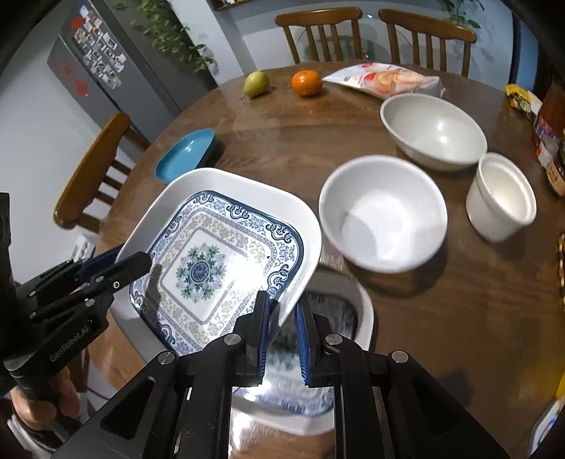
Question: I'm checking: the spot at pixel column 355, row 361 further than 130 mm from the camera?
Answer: No

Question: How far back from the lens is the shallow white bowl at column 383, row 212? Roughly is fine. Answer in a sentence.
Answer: Its depth is about 206 mm.

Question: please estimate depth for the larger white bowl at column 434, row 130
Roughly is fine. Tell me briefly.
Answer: About 211 mm from the camera.

